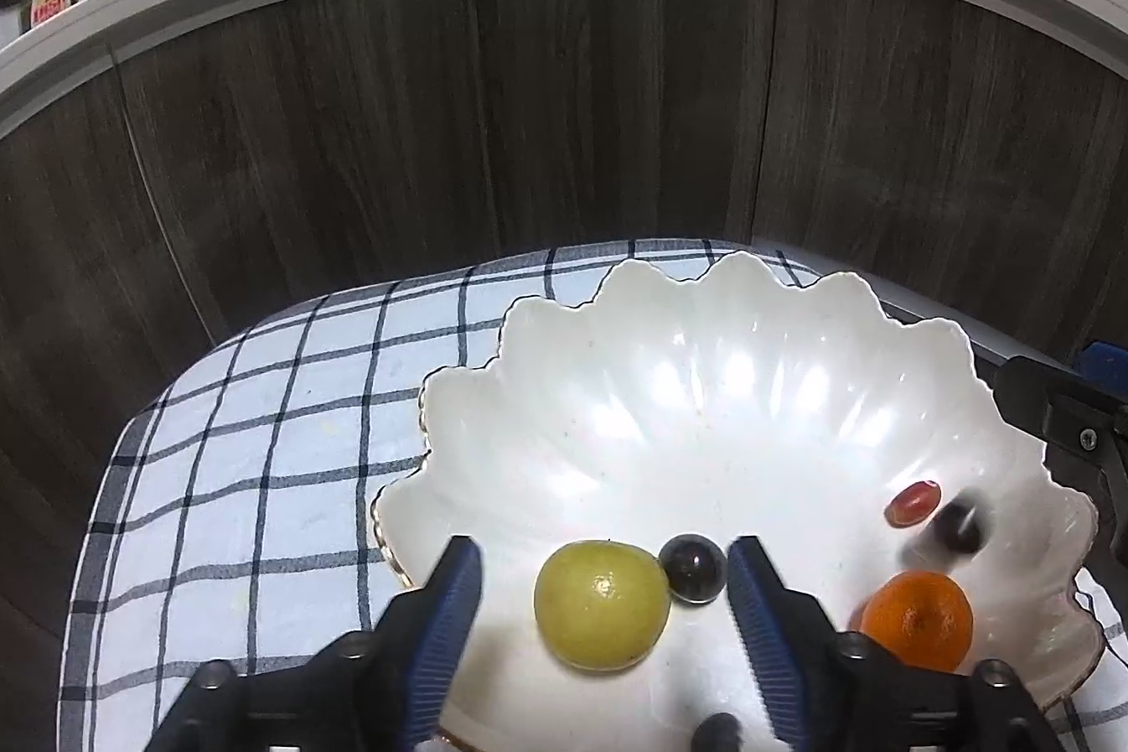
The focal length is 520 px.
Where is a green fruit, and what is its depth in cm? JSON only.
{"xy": [602, 595], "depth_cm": 15.6}
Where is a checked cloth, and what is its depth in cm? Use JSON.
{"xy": [230, 538], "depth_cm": 21.4}
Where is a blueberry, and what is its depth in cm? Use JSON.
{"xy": [695, 564], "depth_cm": 18.4}
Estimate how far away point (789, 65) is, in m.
0.377
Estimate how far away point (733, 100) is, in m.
0.433
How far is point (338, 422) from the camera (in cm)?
27.4
